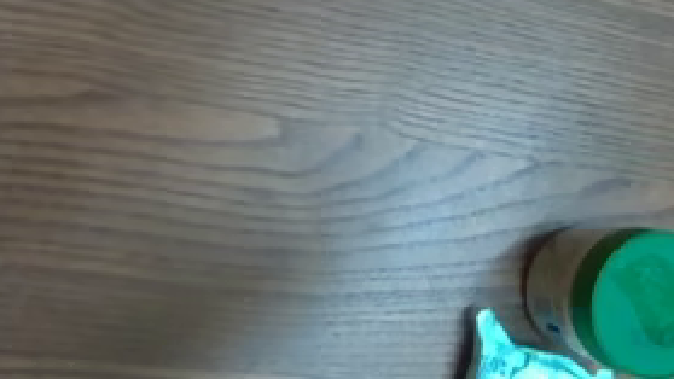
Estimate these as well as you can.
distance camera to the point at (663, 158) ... 408 mm
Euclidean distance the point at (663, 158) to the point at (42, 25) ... 311 mm
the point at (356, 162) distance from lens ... 392 mm
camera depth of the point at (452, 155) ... 397 mm
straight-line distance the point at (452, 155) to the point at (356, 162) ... 49 mm
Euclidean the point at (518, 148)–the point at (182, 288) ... 179 mm
